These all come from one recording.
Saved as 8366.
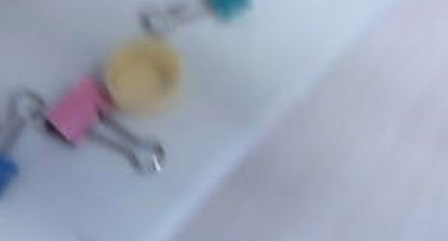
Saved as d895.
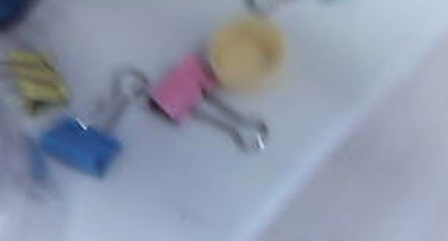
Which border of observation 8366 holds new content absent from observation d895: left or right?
right
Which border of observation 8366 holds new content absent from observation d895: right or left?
right
